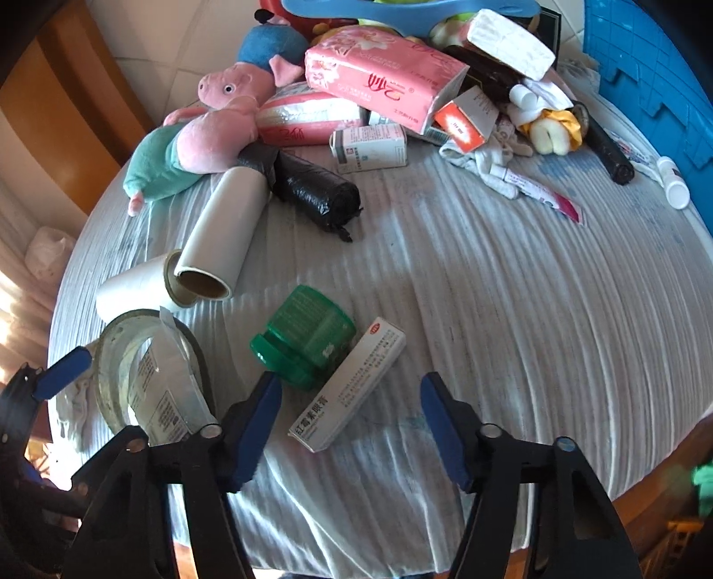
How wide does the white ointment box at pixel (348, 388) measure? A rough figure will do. Around 2 centimeters across.
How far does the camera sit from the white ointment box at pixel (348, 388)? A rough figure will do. Looks like 12 centimeters.
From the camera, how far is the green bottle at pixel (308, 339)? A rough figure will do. Depth: 12 centimeters.
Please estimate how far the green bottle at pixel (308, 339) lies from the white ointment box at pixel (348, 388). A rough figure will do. It's about 3 centimeters.
